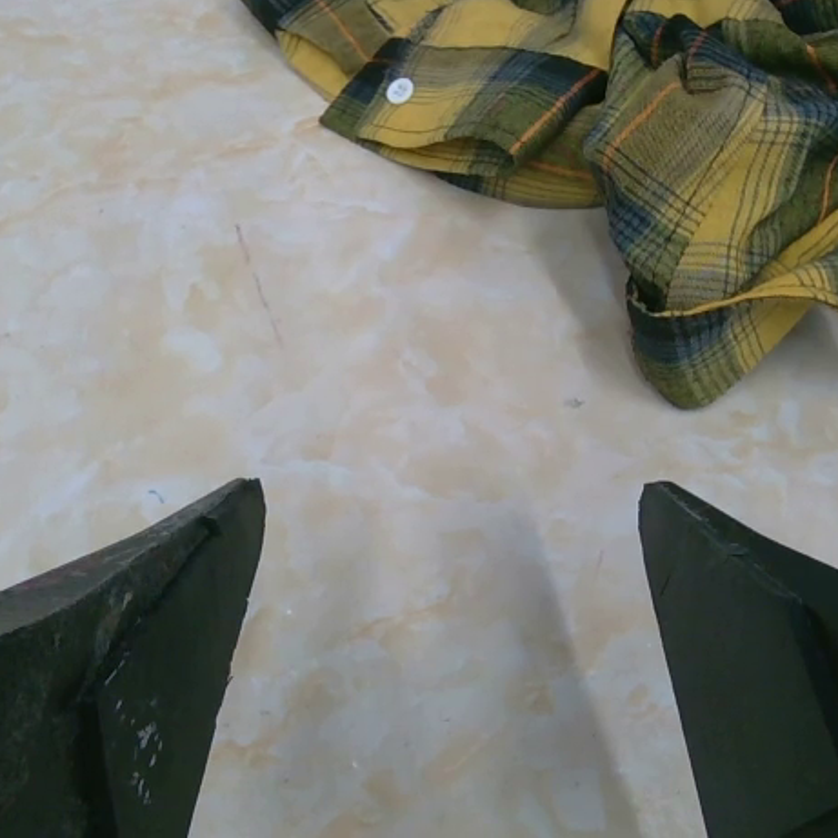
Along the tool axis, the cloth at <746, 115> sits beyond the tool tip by 4.7 in.
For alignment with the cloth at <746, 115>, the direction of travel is right.
